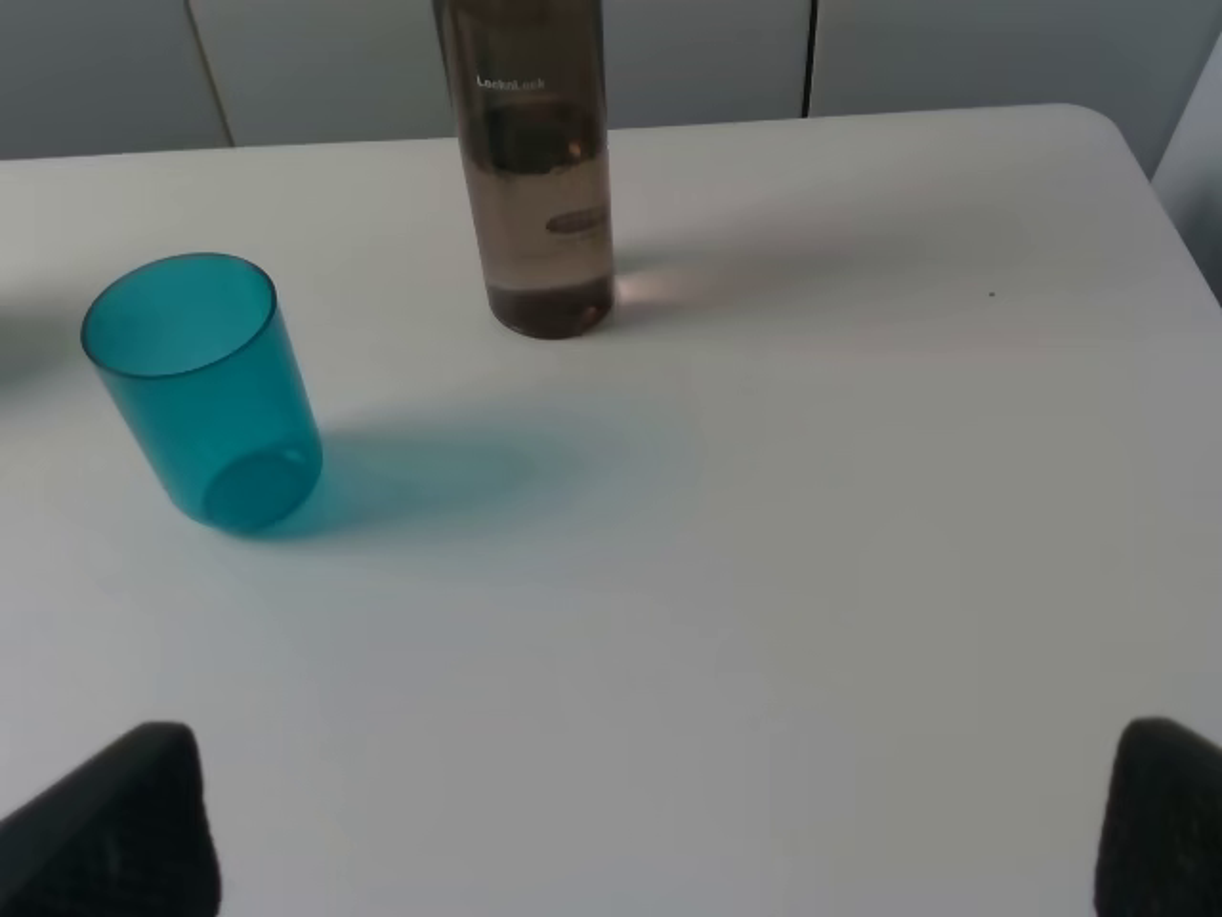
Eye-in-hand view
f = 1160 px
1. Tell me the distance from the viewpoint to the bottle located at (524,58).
42.9 cm
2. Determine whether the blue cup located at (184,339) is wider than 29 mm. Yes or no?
Yes
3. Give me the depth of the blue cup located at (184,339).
44.9 cm
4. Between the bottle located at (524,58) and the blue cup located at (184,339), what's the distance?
16.7 cm
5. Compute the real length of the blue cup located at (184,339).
10.6 cm
